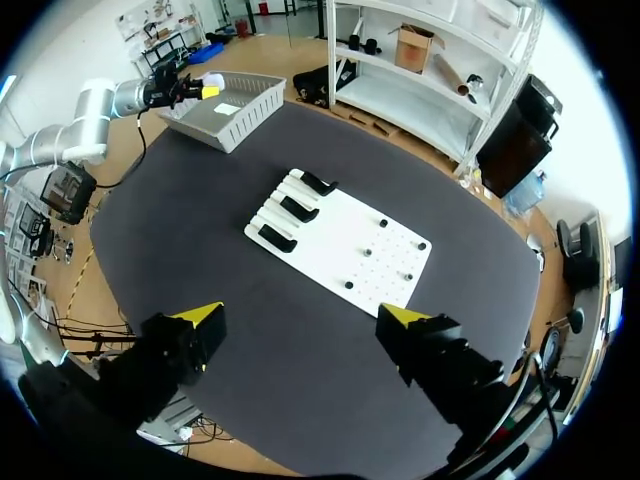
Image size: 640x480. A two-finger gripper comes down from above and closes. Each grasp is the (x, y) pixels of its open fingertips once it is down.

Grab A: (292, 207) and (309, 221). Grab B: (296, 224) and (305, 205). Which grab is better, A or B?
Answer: B

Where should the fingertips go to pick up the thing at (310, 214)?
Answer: [[292, 223], [306, 204]]

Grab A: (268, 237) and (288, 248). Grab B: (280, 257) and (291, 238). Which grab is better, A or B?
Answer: B

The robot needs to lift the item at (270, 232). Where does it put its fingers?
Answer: [[272, 254], [286, 232]]

